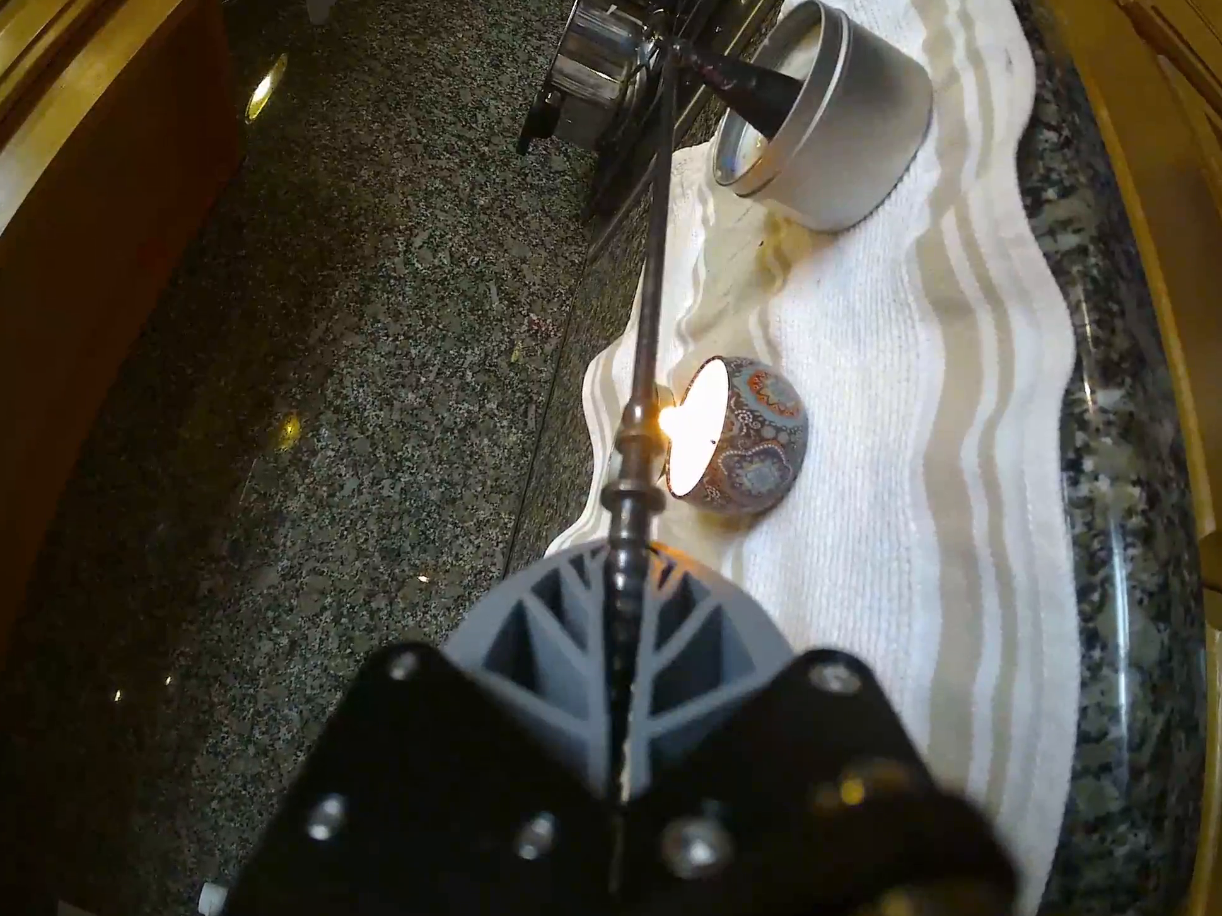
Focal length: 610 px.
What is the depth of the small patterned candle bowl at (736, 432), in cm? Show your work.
Actual size ≈ 5.8 cm
Edge pixels: (734, 357), (734, 515)
Size in the image = 515 - 357 = 158 px
Depth = focal length · actual size / size in the image = 610 · 5.8 / 158 = 22.4 cm
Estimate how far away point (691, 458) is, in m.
0.237
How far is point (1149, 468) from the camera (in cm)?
12.6
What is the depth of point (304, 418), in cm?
64.2
